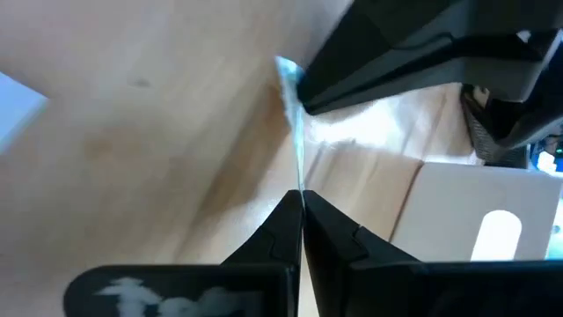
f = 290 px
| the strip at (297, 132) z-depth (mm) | 118 |
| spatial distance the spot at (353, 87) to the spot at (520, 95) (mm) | 60 |
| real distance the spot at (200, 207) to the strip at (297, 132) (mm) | 50 |
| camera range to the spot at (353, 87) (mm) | 102 |
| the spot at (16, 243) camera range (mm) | 61 |
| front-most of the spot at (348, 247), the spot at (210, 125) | spot at (348, 247) |
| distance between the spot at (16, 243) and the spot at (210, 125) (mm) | 53 |
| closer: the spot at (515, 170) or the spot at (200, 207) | spot at (200, 207) |
